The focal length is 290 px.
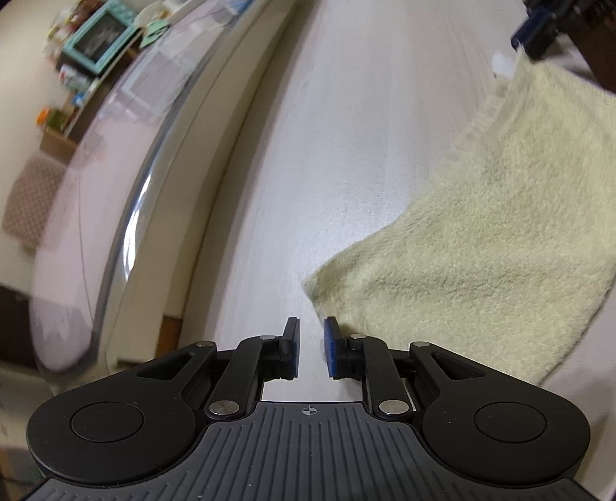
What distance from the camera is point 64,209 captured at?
40.0 cm

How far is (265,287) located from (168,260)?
9.8 cm

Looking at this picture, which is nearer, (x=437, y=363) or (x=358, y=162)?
(x=437, y=363)

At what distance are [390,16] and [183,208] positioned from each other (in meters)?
0.351

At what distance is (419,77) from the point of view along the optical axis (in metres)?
0.217

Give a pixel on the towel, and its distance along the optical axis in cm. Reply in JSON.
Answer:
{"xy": [481, 239], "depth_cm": 14.3}

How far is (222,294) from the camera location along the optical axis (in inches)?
9.71

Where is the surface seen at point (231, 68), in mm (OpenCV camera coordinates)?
(-93, -221, 279)

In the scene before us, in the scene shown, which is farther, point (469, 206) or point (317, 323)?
point (317, 323)

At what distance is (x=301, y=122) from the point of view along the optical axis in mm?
269

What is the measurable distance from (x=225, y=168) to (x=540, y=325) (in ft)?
1.043

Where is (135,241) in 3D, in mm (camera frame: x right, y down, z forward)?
(-144, -11, 205)

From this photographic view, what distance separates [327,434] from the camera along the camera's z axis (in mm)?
54

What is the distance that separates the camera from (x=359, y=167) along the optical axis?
0.716 feet

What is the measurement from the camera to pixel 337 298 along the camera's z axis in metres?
0.178

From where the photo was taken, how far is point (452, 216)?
0.155 m

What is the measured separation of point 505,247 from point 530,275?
21mm
